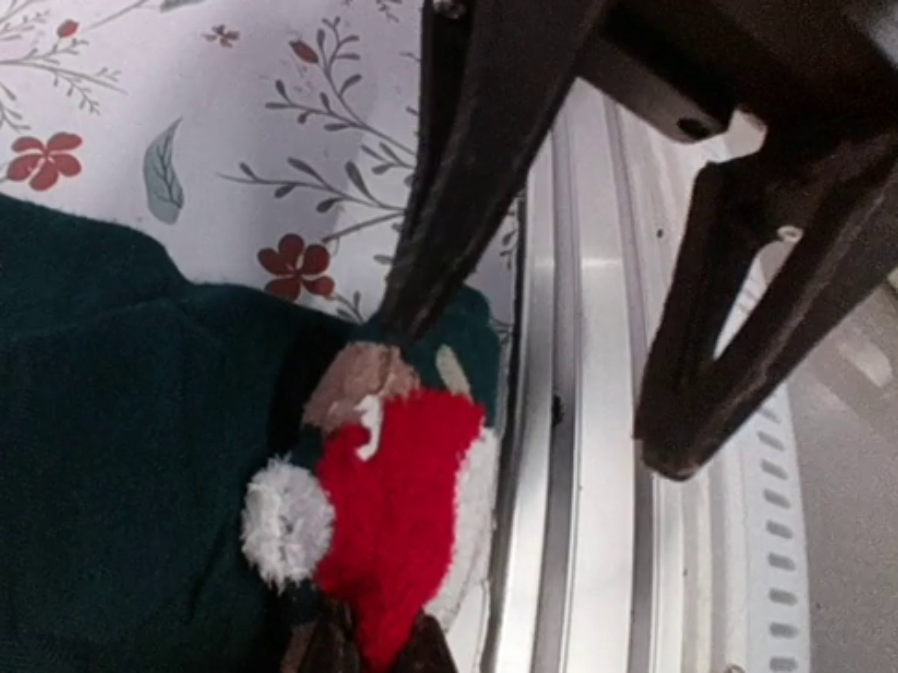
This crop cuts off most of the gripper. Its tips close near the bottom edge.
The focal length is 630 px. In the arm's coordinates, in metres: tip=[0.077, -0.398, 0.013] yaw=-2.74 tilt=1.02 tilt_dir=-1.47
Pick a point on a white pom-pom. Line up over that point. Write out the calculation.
White pom-pom: at (290, 511)
Where the gripper would land: (378, 641)
Gap right in the image ≈ -0.018 m
Gap up in the image ≈ 0.020 m
Image right, in the arm's axes = (cos(yaw), sin(yaw)) = (cos(-2.74), sin(-2.74)) = (-0.920, -0.391)
Image up, in the arm's axes = (-sin(yaw), cos(yaw)) = (0.391, -0.920)
Move = gap right × image right + gap up × image up = -0.018 × (-0.920, -0.391) + 0.020 × (0.391, -0.920) = (0.024, -0.011) m
New position = tip + move = (0.077, -0.398) + (0.024, -0.011) = (0.101, -0.409) m
Distance to move = √(0.024² + (-0.011)²) = 0.026 m
Already lined up (within 0.02 m)? 0.026 ≥ 0.02, so no
